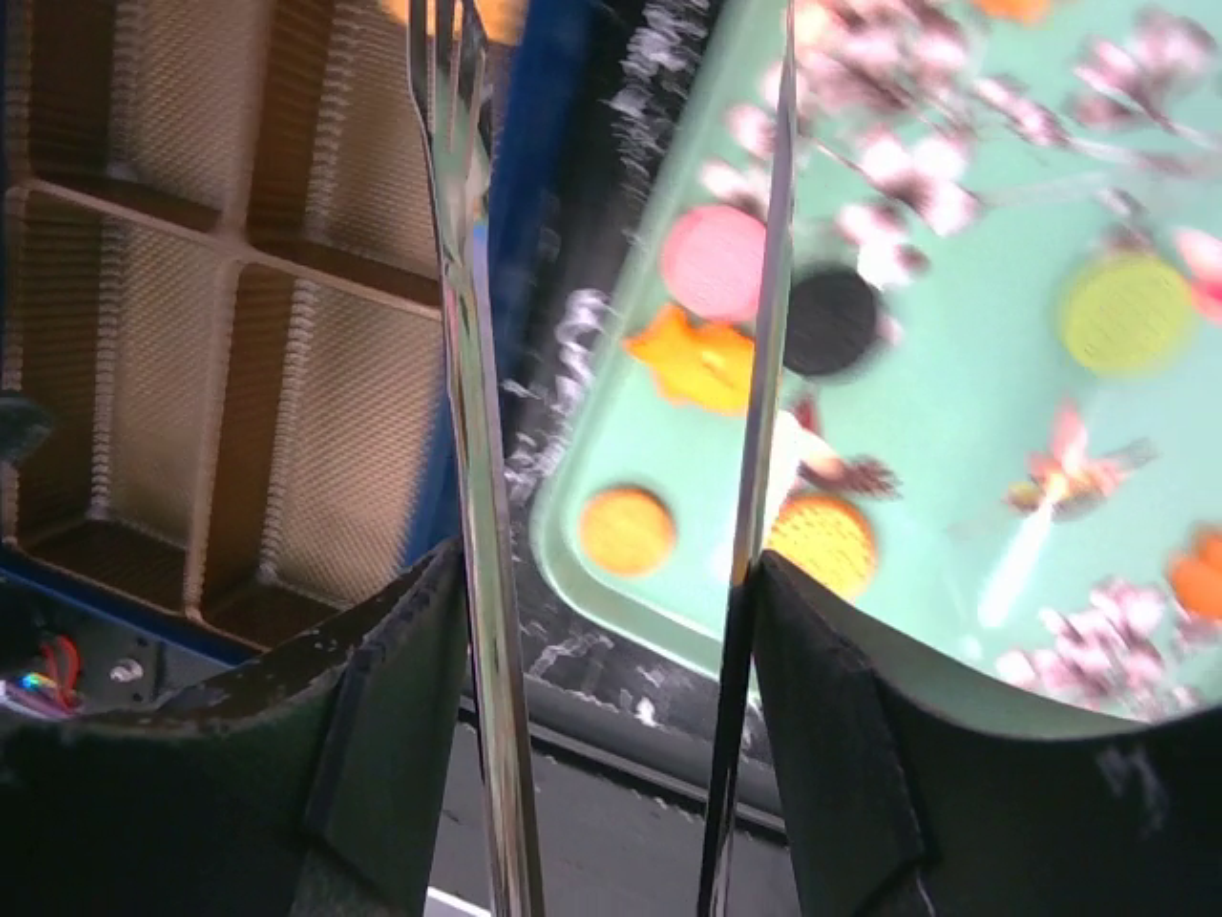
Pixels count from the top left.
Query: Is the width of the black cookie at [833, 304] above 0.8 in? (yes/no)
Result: Yes
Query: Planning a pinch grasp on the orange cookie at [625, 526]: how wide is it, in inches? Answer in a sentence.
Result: The real width of the orange cookie at [625, 526] is roughly 1.7 in.
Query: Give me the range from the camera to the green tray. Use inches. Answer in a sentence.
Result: The z-distance from the camera to the green tray is 12.1 in.
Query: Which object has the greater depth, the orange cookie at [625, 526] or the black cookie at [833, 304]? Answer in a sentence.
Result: Between the orange cookie at [625, 526] and the black cookie at [833, 304], the greater distance from the camera belongs to the orange cookie.
